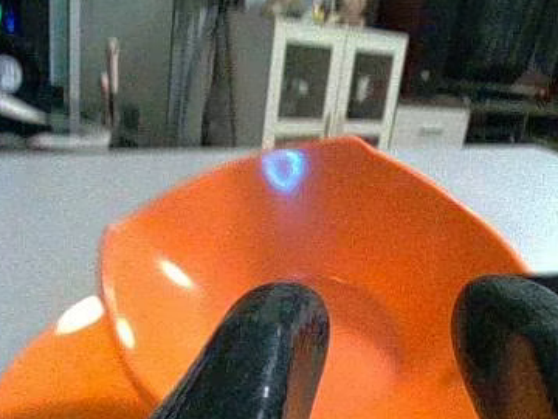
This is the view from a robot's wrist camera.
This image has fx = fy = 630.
The surface at (5, 380) is further than the surface at (279, 354) by how much?
a) 95 centimeters
b) 48 centimeters
c) 24 centimeters
d) 189 centimeters
c
From this vantage point, how far off is the surface at (371, 323)?
a) 64 centimeters
b) 14 centimeters
c) 30 centimeters
c
Which is nearer to us in this shot, the surface at (192, 388) or the surface at (222, 284)?
a) the surface at (222, 284)
b) the surface at (192, 388)
b
the camera and the surface at (199, 261) less than 20 centimeters apart?
a) Yes
b) No
b
How far from the camera would you say the surface at (37, 399) is?
a) 9 centimeters
b) 30 centimeters
c) 5 centimeters
d) 16 centimeters
b
